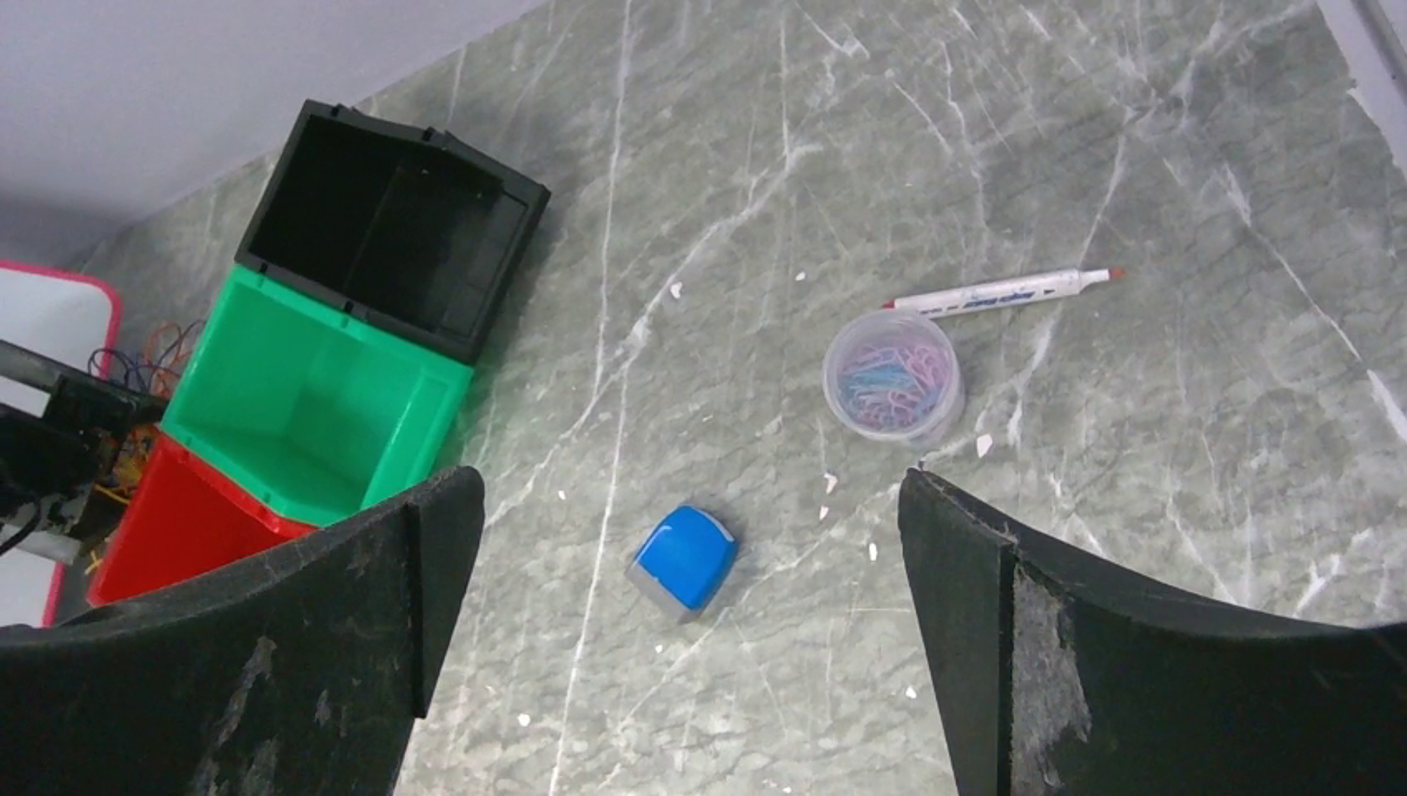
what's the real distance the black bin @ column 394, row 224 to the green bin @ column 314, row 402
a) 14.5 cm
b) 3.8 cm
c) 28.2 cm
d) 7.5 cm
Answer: a
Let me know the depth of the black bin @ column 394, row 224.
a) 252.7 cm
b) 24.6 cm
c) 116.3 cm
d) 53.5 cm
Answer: d
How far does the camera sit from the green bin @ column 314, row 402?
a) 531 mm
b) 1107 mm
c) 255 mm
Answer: a
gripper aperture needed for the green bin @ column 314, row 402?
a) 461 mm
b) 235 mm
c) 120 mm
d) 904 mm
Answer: c
